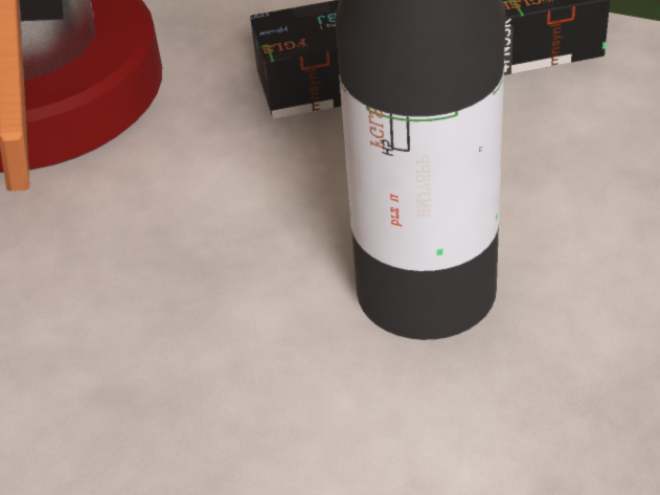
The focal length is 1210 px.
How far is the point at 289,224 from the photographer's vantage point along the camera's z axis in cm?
55.6

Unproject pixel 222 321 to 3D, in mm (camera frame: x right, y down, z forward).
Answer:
(-45, 31, 514)

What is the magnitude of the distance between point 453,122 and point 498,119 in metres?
0.026

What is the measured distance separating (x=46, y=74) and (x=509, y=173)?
0.755 ft

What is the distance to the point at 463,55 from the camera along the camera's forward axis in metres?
0.406

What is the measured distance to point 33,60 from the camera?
23.13 inches

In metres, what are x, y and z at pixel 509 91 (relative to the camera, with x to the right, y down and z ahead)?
(0.092, -0.080, 0.617)

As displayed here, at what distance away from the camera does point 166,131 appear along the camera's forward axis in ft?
2.010

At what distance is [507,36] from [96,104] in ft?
0.680

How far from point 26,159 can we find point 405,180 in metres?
0.188

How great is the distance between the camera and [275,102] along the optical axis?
23.86 inches

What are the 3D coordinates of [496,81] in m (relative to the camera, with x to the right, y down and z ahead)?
(0.059, -0.059, 0.427)

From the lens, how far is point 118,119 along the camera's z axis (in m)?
0.602

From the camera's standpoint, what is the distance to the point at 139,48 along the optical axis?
60.8 centimetres

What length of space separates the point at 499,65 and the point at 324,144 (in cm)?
18.3

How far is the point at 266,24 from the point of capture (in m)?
0.613

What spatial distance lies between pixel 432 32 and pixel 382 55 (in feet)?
0.062

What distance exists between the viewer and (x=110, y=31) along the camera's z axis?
61.9 cm
